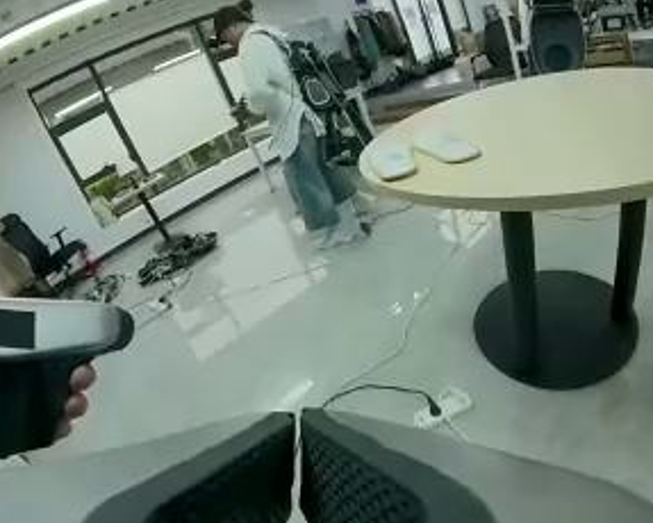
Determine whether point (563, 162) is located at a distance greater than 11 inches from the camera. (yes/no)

Yes

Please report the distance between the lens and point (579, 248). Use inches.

53.8 inches

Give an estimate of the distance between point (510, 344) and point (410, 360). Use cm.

35.4 centimeters

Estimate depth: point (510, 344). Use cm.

111.1 centimeters

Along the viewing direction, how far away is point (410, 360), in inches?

48.7 inches

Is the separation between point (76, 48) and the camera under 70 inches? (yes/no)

No

